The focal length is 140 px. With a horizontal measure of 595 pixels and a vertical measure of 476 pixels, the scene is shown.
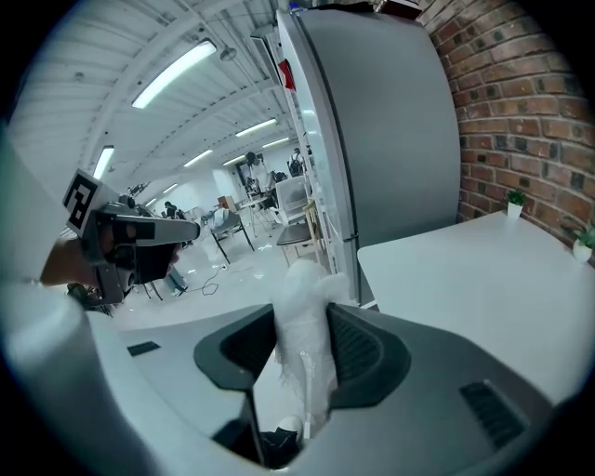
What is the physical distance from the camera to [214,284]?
67.26 inches

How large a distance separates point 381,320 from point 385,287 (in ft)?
0.58

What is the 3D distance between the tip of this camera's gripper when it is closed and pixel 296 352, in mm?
36

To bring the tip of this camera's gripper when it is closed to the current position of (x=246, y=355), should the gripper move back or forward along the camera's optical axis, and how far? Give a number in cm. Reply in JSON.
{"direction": "back", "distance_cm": 4.6}

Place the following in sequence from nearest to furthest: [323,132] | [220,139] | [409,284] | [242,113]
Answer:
[409,284] < [323,132] < [242,113] < [220,139]

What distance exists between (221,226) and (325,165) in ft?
5.72

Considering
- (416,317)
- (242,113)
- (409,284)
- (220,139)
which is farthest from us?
(220,139)

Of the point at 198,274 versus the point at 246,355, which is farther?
the point at 198,274

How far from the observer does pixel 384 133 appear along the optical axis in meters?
0.32

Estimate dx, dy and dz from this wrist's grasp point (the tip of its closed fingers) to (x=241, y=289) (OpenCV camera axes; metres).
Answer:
(-0.667, 0.531, 1.380)

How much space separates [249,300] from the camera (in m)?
1.31

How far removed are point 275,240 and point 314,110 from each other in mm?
2151

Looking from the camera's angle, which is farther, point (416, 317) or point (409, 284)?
point (409, 284)

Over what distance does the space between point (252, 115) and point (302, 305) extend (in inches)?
172.83

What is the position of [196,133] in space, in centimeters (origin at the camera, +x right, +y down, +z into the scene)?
(-265.4, -267.9, 262.7)

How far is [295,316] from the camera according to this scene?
0.09m

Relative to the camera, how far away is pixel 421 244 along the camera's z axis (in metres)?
0.26

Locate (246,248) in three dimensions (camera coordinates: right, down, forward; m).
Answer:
(-0.948, 0.185, 2.396)

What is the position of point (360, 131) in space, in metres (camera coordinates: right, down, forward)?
(0.166, -0.298, 0.322)

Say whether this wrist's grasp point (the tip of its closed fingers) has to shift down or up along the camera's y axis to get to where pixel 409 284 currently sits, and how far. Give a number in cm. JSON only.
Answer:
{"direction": "down", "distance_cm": 2.4}

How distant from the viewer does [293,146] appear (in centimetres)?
345.8

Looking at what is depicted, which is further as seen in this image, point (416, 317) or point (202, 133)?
point (202, 133)

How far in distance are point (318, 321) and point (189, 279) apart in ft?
9.12

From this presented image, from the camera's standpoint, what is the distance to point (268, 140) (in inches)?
131.20

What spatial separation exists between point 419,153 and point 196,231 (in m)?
0.60

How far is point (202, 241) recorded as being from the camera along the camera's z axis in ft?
12.40

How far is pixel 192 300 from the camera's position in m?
1.49
